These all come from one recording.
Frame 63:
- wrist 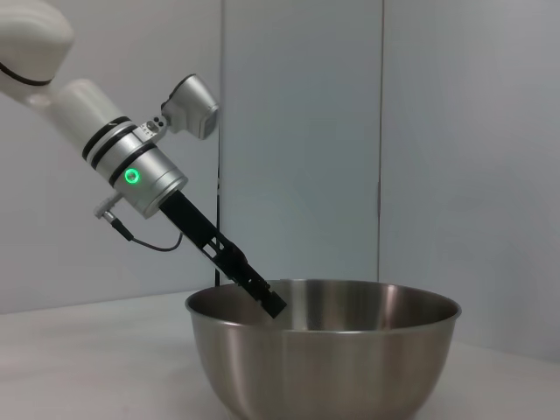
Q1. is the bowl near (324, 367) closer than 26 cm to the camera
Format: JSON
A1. {"estimate": false}

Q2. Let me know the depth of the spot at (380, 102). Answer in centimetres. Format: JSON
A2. {"estimate_cm": 76}

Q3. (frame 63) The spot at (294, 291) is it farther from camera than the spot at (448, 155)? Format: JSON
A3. {"estimate": false}

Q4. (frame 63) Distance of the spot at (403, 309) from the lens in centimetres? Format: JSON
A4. {"estimate_cm": 48}

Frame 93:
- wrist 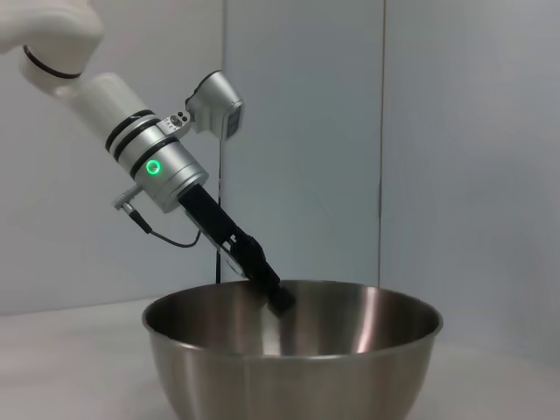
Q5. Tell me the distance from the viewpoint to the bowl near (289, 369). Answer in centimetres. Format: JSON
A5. {"estimate_cm": 31}

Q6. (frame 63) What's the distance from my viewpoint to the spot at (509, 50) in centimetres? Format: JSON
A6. {"estimate_cm": 62}

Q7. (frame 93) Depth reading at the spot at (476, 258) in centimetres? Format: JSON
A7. {"estimate_cm": 65}

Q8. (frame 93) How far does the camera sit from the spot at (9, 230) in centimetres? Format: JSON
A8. {"estimate_cm": 79}

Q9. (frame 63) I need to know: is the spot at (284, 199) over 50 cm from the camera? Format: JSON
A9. {"estimate": true}

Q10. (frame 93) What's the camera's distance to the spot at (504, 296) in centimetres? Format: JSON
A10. {"estimate_cm": 62}

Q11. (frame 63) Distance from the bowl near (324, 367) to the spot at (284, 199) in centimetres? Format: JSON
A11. {"estimate_cm": 58}

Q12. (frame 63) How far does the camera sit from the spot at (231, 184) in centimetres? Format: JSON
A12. {"estimate_cm": 101}

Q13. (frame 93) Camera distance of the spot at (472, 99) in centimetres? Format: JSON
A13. {"estimate_cm": 65}

